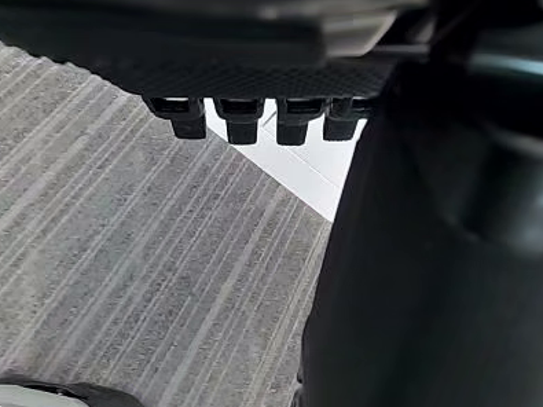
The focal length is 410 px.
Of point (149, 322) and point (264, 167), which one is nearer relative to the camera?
point (149, 322)

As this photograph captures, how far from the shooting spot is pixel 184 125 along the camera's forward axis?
143 millimetres

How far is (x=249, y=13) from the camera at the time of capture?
2.05 inches

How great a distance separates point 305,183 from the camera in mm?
755

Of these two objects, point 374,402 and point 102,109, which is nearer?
point 374,402

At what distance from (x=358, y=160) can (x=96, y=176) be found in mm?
632

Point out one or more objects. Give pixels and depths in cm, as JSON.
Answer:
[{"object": "floor", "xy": [11, 201], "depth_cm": 56.0}]

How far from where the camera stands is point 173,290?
24.64 inches

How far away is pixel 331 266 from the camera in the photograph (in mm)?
66

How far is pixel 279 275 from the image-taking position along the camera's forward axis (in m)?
0.721

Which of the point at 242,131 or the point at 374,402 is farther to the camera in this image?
the point at 242,131

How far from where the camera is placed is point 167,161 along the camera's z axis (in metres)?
0.688

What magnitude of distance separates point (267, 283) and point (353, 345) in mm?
658

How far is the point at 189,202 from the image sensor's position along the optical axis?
2.242 feet

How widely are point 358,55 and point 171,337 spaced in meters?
0.609

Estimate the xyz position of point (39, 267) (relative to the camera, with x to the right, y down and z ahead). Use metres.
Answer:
(-0.319, 0.087, 0.552)

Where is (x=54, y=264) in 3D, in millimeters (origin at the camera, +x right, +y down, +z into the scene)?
(-303, 85, 561)

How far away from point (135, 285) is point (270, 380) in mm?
262
